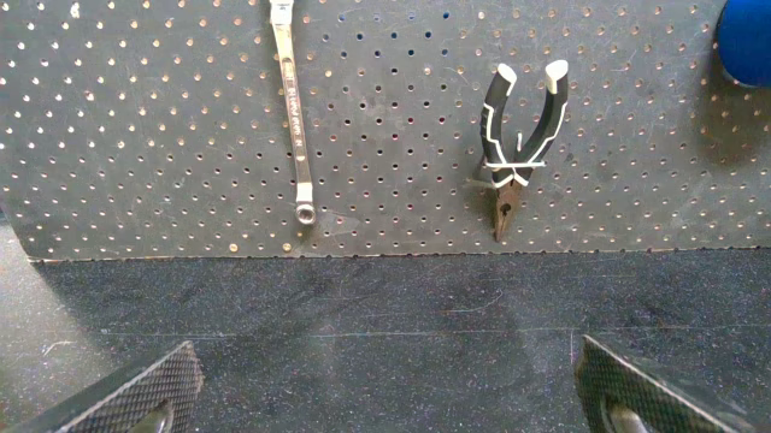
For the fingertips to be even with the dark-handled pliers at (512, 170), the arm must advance 225 millimeters.
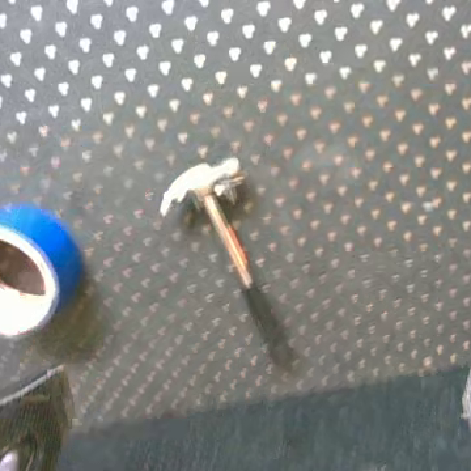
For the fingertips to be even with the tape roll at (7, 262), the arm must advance 235 millimeters.
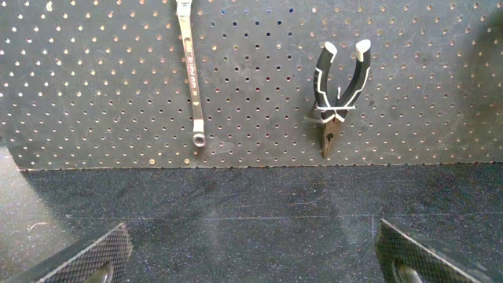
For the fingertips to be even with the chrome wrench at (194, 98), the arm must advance 241 millimeters.
